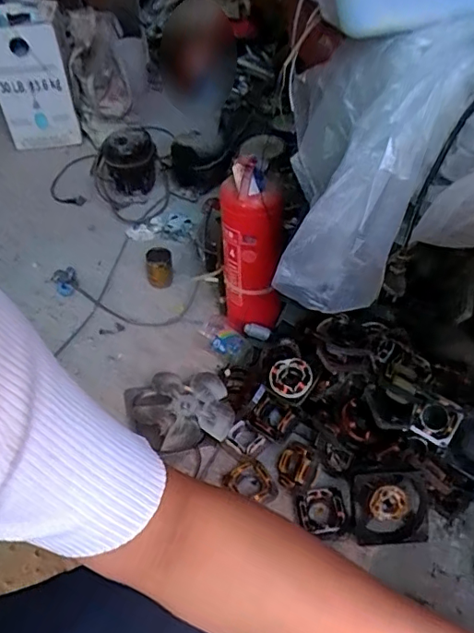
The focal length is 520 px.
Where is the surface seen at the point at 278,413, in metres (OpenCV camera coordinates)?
(0.083, 0.192, 1.017)

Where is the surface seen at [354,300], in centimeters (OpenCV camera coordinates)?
(14.8, -2.0, 64.6)

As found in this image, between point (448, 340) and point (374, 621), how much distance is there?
2.830 feet

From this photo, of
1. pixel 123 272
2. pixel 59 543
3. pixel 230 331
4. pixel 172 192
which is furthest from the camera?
pixel 172 192

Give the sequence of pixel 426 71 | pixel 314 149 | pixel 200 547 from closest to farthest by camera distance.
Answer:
pixel 200 547 → pixel 426 71 → pixel 314 149

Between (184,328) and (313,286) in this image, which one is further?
(184,328)

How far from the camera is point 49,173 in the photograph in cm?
180.7

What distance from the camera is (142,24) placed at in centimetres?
216.8

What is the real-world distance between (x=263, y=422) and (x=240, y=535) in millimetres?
665

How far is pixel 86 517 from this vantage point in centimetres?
27.9

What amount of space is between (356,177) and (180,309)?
761 mm

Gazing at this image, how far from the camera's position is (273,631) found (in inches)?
12.32

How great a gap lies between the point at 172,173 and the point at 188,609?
1.442 meters

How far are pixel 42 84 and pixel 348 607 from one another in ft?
5.811

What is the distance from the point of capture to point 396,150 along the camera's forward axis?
56.3 cm

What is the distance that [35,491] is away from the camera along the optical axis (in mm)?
256

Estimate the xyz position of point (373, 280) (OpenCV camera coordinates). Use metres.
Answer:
(0.165, -0.043, 0.621)

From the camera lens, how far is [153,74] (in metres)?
2.222

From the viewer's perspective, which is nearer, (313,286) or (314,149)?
(313,286)

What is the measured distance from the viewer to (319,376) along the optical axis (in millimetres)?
947

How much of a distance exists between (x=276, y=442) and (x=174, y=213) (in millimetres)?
827

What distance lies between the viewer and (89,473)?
10.76 inches

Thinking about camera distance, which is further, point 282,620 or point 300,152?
point 300,152
